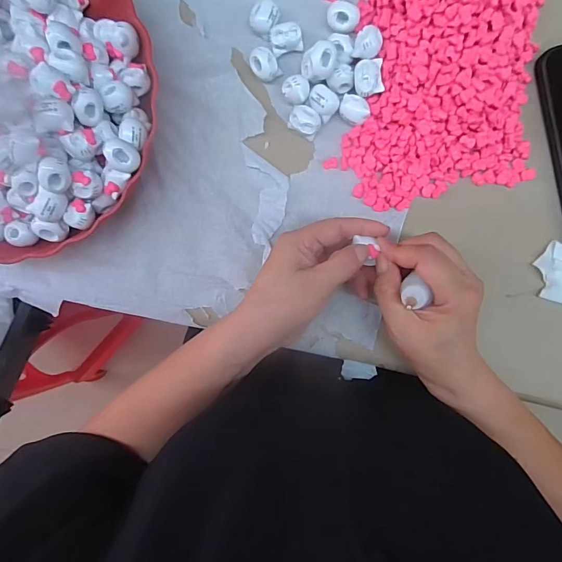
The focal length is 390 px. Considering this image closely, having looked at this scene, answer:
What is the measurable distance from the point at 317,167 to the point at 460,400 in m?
0.21

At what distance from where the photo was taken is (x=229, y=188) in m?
0.33

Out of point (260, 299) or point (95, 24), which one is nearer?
point (260, 299)

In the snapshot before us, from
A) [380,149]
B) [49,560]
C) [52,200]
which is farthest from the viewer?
[380,149]

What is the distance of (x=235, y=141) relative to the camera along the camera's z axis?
327mm

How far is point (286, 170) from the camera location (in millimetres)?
329

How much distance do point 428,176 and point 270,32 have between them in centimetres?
17.2

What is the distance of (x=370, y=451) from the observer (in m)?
0.40

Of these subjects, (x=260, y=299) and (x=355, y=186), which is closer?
(x=260, y=299)

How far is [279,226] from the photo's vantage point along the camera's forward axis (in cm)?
33.1

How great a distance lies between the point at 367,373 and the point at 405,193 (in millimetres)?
157

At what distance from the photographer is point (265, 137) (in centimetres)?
32.9

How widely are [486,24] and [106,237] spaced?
1.106 ft

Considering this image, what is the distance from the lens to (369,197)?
323mm

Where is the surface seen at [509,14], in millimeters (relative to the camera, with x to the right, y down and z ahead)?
(168, -196, 288)

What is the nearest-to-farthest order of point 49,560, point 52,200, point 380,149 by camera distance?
1. point 49,560
2. point 52,200
3. point 380,149

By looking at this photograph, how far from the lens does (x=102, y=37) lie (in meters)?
0.31

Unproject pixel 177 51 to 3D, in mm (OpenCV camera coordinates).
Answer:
(-87, -191, 327)

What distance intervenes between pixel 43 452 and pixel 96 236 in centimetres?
17.1

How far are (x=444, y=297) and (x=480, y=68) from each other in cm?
17.6

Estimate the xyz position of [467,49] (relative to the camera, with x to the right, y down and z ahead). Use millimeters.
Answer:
(137, -170, 288)

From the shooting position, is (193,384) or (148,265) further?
(148,265)

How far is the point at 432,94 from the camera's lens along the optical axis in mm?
297
